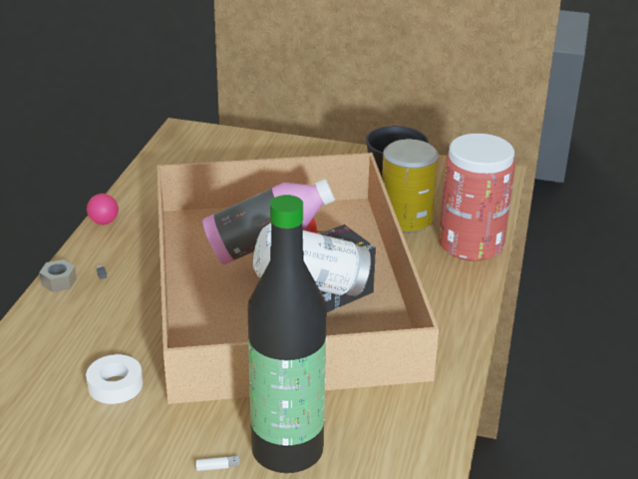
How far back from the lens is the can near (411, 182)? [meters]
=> 1.41
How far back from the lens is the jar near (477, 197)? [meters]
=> 1.35
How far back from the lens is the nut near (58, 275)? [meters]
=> 1.33
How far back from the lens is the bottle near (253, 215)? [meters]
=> 1.29
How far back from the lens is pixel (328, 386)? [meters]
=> 1.19
